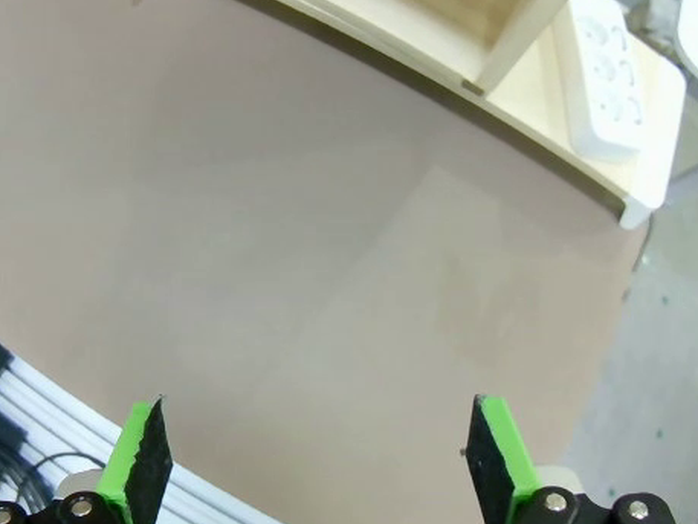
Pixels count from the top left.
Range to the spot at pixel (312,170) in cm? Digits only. 49.8
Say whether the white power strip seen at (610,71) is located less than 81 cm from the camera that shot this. Yes.
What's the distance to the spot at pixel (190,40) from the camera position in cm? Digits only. 50.4
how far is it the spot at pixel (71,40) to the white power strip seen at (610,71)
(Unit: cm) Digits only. 53.5
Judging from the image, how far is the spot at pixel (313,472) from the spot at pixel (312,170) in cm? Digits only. 26.7
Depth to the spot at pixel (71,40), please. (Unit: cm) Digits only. 48.4
